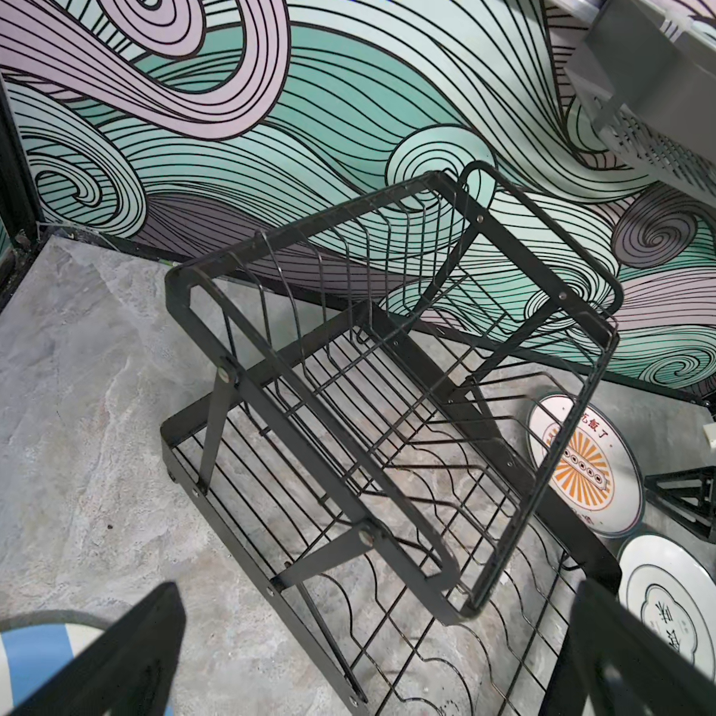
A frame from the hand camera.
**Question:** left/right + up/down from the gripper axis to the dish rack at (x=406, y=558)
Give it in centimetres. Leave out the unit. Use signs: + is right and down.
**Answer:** 1.2, 5.6

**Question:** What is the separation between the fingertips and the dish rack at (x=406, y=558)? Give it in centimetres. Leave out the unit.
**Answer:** 7.8

